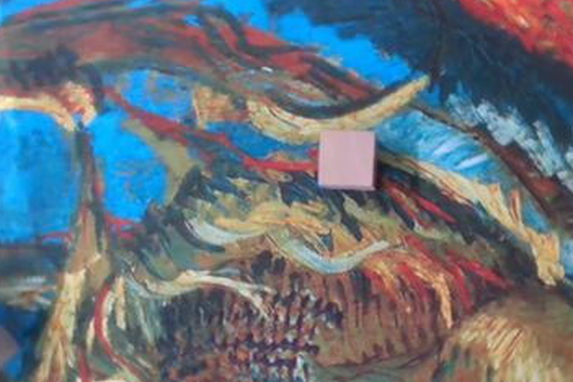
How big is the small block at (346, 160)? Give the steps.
True span ≈ 3.1 cm
Opposite edges: (346, 189), (348, 130)
Apparent span = √((348 - 346)² + (189 - 130)²) = 59 px
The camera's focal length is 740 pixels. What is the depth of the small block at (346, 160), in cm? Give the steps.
Distance = focal length · true span / apparent span = 740 · 3.1 / 59 = 38.9 cm
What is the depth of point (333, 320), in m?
0.418
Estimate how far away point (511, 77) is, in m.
0.419
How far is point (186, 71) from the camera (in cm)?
42.5
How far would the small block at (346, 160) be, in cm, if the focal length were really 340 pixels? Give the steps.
Distance = focal length · true span / apparent span = 340 · 3.1 / 59 = 17.9 cm
